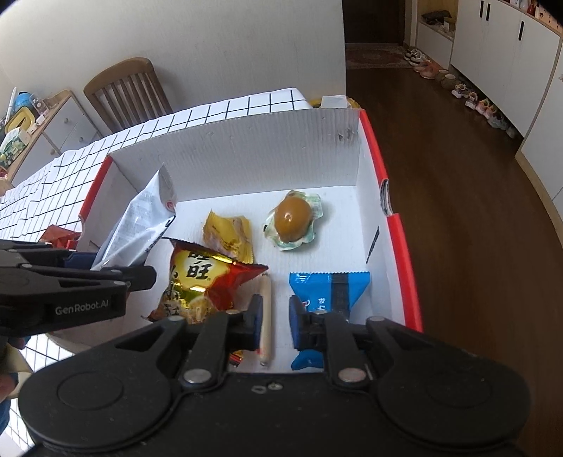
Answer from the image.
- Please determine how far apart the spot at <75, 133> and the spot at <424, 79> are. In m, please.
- About 2.45 m
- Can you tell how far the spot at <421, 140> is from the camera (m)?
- About 1.30 m
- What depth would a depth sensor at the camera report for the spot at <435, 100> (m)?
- About 1.48 m
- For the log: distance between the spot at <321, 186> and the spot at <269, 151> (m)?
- About 0.08 m
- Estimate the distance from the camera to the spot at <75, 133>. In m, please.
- About 0.89 m
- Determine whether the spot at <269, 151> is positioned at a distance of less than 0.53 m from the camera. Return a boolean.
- True
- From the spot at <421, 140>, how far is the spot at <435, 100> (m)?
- About 0.59 m
